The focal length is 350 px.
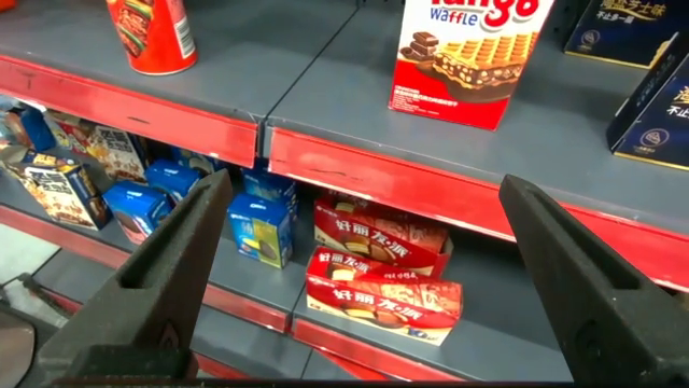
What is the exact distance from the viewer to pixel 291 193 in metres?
0.64

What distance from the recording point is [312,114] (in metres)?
0.32

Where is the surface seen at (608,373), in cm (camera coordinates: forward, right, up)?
(7.3, 5.6, -3.8)

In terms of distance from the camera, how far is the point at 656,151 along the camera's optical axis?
0.29 metres

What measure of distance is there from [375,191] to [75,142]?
0.77 metres

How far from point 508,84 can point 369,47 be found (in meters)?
0.19

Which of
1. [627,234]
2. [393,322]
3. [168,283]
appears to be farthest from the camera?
[393,322]

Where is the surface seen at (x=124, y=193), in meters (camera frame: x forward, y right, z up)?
(0.606, -0.377, -0.002)

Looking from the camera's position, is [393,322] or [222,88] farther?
[393,322]

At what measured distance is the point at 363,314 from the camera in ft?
1.93

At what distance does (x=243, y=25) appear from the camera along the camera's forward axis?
0.44 metres

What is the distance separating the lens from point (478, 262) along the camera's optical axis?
0.69 metres

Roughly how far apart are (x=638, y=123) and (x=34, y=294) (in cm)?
140.2

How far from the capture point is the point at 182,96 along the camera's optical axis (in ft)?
1.10

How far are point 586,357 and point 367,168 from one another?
226 millimetres

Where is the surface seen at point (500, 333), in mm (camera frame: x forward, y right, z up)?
(614, 276, -247)

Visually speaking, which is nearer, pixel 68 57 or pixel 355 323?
pixel 68 57

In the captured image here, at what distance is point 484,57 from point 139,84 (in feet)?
1.04

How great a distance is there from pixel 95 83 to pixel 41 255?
1.06m

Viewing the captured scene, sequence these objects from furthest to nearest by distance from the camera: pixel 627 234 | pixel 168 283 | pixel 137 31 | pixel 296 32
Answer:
pixel 296 32
pixel 137 31
pixel 627 234
pixel 168 283

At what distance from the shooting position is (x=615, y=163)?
29.3cm

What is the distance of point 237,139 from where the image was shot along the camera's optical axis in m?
0.33

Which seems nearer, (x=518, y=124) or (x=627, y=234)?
(x=627, y=234)
